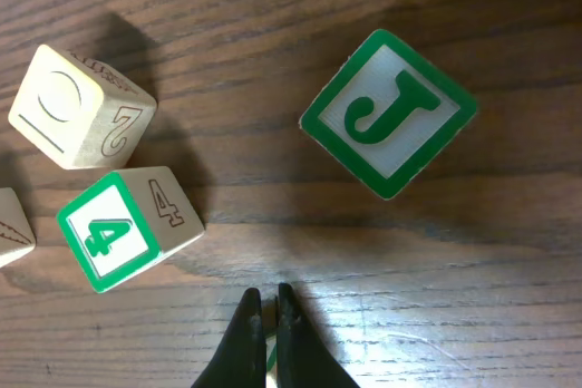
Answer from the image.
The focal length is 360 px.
Question: In a horizontally mirrored copy of this shot, the pale block at column 81, row 110 sits on which side of the green block at column 389, row 110, right or left?
Answer: Right

Question: Moving sideways at a steady speed, the pale block at column 81, row 110 would exit the picture quickest by heading which way, left or right?
Answer: Left

